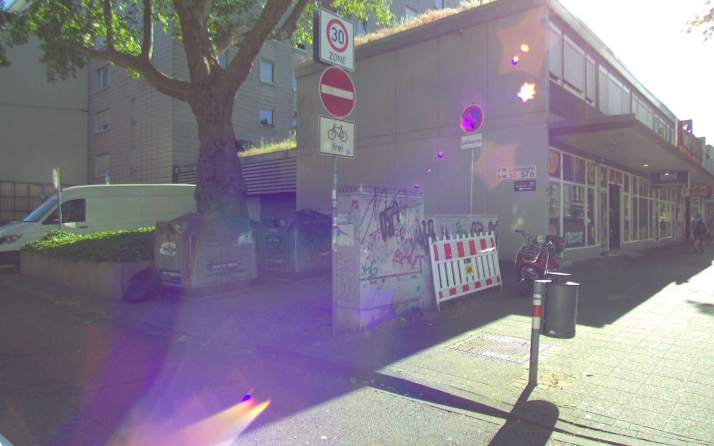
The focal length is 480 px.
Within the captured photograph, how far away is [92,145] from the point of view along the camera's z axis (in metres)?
33.1

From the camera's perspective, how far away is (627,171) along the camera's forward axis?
1838cm

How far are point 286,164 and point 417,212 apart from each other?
44.3ft

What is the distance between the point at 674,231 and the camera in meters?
26.4

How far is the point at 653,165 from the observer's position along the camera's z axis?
18051 mm

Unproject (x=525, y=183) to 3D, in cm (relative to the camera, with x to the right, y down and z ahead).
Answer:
(449, -102, 1246)

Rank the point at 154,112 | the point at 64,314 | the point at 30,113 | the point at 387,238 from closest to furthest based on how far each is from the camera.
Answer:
the point at 387,238, the point at 64,314, the point at 154,112, the point at 30,113

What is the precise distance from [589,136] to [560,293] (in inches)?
227

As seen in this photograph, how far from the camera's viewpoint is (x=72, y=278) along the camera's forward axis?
11.4 meters

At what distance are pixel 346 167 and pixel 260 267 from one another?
6.50 meters

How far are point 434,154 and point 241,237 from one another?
710cm

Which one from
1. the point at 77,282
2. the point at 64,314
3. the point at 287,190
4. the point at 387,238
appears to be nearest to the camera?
the point at 387,238

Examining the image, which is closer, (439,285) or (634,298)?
(439,285)

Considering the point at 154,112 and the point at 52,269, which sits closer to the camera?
the point at 52,269

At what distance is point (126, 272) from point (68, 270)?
2849 millimetres

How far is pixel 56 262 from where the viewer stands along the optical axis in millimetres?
11980

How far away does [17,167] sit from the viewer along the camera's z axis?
31060mm

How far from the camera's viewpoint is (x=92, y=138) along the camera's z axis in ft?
109

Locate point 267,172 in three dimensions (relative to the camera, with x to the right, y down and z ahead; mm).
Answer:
(-3750, -2061, 20366)

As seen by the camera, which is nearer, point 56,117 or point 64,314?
point 64,314

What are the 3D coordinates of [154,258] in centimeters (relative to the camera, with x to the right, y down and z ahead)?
(-401, 69, 977)

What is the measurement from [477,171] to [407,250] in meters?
7.44

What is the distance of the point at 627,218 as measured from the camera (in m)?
18.8
